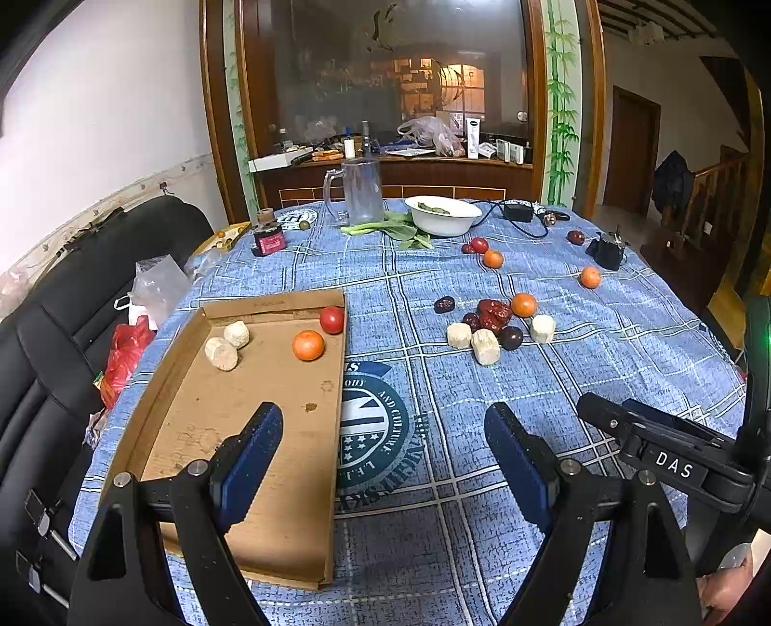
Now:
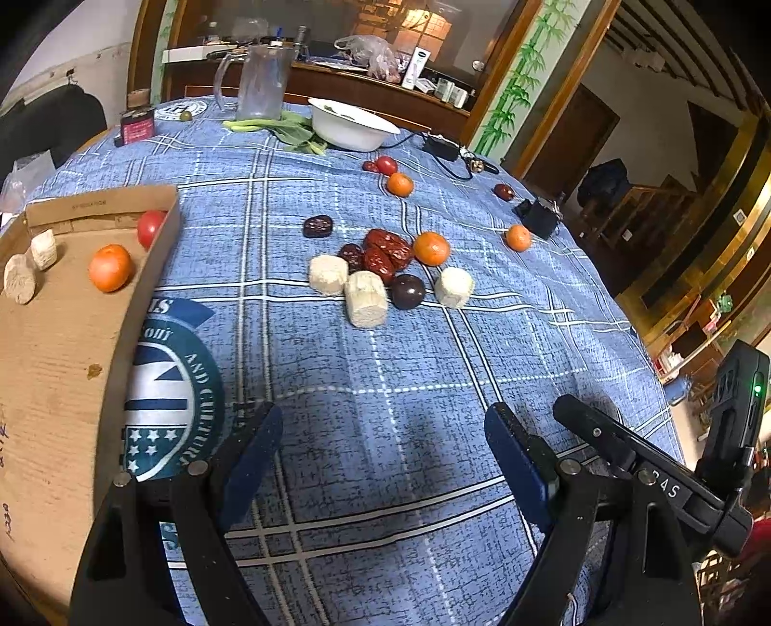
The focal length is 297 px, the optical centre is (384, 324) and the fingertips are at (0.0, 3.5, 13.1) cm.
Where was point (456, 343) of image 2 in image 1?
[548, 365]
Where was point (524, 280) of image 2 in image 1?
[597, 311]
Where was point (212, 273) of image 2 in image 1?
[382, 344]
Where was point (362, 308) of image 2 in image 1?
[484, 351]
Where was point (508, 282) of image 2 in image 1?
[585, 315]
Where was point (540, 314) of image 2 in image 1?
[611, 334]
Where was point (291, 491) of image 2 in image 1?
[452, 458]
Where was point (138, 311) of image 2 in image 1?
[341, 371]
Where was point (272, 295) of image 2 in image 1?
[426, 353]
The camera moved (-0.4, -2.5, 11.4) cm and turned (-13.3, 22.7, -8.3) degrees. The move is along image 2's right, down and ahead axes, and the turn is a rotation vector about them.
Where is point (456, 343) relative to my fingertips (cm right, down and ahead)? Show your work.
Match in image 1: (548, 365)
Lens distortion: too large to triangulate
Depth: about 21.7 cm
Right of the camera = (x - centre x) * depth / focal length = (456 - 384) * 21.7 / 297 = 5.3 cm
Down from the camera = (y - centre y) * depth / focal length = (343 - 324) * 21.7 / 297 = 1.4 cm
From the fingertips = (right, down, depth) - fingertips = (5.3, 1.4, 21.7) - (0.0, 3.5, 13.1) = (5.3, -2.1, 8.6) cm
Between the fingers? no
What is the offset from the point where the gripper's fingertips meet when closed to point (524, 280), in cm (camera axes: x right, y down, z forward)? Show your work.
Match in image 1: (597, 311)
Lens distortion: too large to triangulate
Depth: about 29.9 cm
Right of the camera: about 15.5 cm
Down from the camera: about -4.8 cm
From the fingertips = (right, down, depth) - fingertips = (15.5, -4.8, 29.9) - (0.0, 3.5, 13.1) = (15.5, -8.3, 16.8) cm
Between the fingers? no
